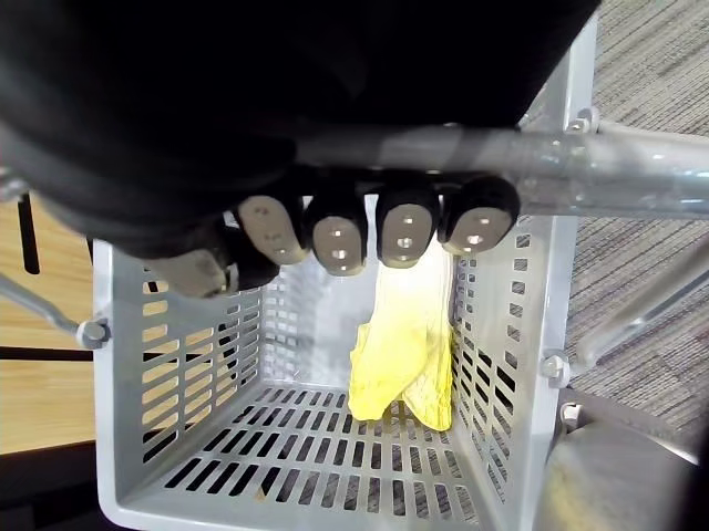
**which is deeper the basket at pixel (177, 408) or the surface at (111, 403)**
basket at pixel (177, 408)

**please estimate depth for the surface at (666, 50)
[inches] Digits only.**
20.0

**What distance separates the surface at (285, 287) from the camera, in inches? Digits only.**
13.7

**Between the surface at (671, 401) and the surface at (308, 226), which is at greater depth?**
surface at (671, 401)

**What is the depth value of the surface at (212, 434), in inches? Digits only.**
10.6

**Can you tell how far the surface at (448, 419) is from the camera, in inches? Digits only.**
11.3

